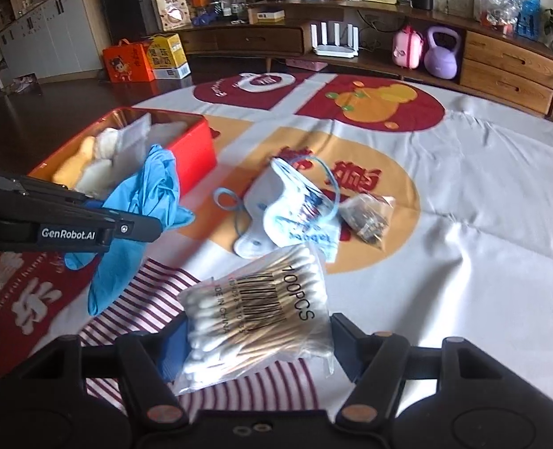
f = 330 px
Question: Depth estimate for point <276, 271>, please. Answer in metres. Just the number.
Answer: 0.151

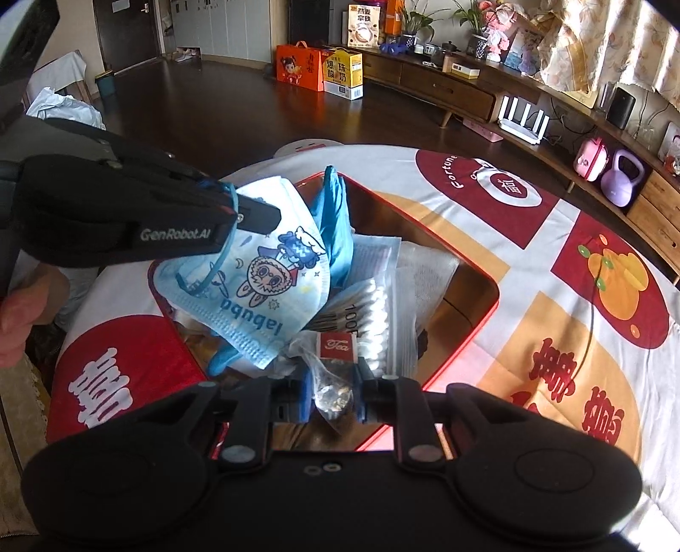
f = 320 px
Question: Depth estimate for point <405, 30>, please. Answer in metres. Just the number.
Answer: 1.527

